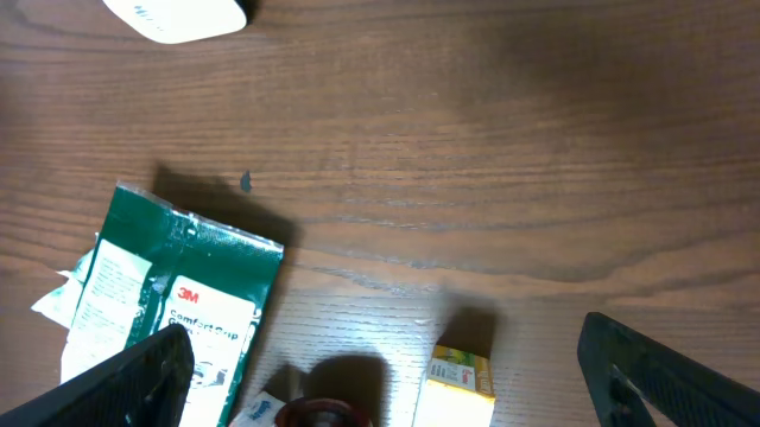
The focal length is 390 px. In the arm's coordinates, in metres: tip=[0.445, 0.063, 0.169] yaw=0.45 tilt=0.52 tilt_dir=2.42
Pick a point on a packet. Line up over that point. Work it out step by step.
Packet: at (183, 271)
Where the gripper would land: (432, 273)
Offset right in the picture ≈ -0.168 m
Offset up in the picture ≈ 0.001 m
Picture right, in the arm's axes = (cos(yaw), sin(yaw)) = (cos(0.45), sin(0.45)) = (0.900, 0.435)
Picture up, in the arm's axes = (-sin(yaw), cos(yaw)) = (-0.435, 0.900)
Move = offset right · picture right + offset up · picture up = -0.168 · (0.900, 0.435) + 0.001 · (-0.435, 0.900) = (-0.152, -0.072) m
Target = tip + move = (0.445, 0.063) + (-0.152, -0.072) = (0.293, -0.009) m
Length of the move = √((-0.152)² + (-0.072)²) = 0.168 m
Lined up to begin with (within 0.02 m)? 0.168 ≥ 0.02, so no
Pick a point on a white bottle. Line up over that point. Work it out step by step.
White bottle: at (172, 21)
Where the gripper would land: (432, 273)
Offset right in the picture ≈ -0.186 m
Offset up in the picture ≈ 0.183 m
Picture right, in the arm's axes = (cos(yaw), sin(yaw)) = (cos(0.45), sin(0.45)) = (0.900, 0.435)
Picture up, in the arm's axes = (-sin(yaw), cos(yaw)) = (-0.435, 0.900)
Move = offset right · picture right + offset up · picture up = -0.186 · (0.900, 0.435) + 0.183 · (-0.435, 0.900) = (-0.247, 0.084) m
Target = tip + move = (0.445, 0.063) + (-0.247, 0.084) = (0.198, 0.147) m
Length of the move = √((-0.247)² + 0.084²) = 0.261 m
Lined up to begin with (within 0.02 m)? 0.261 ≥ 0.02, so no
